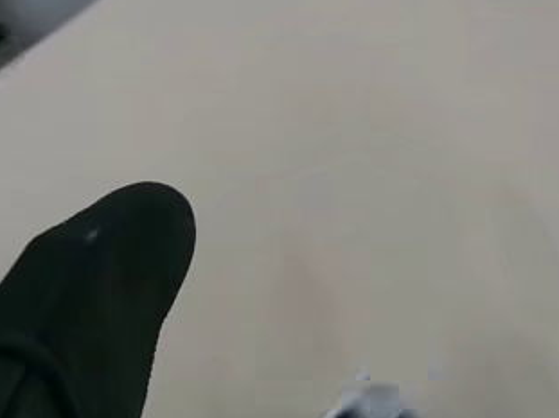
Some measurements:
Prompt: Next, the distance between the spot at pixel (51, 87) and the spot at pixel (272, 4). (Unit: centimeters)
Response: Around 10.4 cm.

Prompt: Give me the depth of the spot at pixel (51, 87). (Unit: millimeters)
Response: Roughly 264 mm.

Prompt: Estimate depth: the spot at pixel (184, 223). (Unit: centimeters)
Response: I'd estimate 10.8 cm.

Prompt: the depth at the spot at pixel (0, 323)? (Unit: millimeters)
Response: Close to 69 mm.

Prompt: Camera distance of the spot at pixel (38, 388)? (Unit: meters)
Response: Approximately 0.066 m.

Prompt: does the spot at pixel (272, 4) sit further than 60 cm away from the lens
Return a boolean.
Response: False

